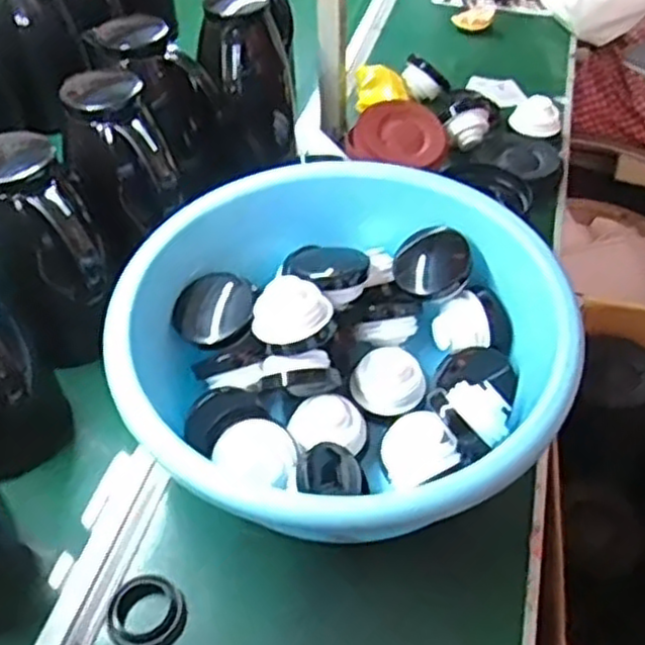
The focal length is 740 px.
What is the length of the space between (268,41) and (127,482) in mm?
536

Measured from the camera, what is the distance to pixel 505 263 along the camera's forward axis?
0.680m

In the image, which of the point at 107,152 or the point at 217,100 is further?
the point at 217,100

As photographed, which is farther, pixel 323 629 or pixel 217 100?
pixel 217 100

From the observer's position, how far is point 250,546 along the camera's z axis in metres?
0.626

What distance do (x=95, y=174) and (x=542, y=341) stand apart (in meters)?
0.470

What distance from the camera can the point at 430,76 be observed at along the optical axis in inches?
41.47

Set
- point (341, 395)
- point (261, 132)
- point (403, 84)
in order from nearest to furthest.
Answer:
point (341, 395), point (261, 132), point (403, 84)

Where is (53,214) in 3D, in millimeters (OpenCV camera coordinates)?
(-225, -90, 632)

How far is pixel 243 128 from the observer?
0.931 meters

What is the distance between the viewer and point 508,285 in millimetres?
685

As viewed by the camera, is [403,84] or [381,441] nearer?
[381,441]

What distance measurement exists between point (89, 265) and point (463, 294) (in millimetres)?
340

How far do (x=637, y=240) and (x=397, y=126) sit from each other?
2.485 feet

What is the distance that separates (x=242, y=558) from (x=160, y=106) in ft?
1.742

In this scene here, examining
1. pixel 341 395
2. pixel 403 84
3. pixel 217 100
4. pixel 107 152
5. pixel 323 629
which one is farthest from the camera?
pixel 403 84

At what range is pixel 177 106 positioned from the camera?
873 mm

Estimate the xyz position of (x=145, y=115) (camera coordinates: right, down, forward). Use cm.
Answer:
(-17.3, -20.2, 73.9)

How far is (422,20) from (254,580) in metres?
1.083

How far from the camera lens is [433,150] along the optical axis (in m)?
0.944

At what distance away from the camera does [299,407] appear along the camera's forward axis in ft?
2.182

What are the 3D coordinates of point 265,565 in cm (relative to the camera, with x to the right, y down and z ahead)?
(-4.7, 20.4, 62.0)

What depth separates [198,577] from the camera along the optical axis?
1.975 feet
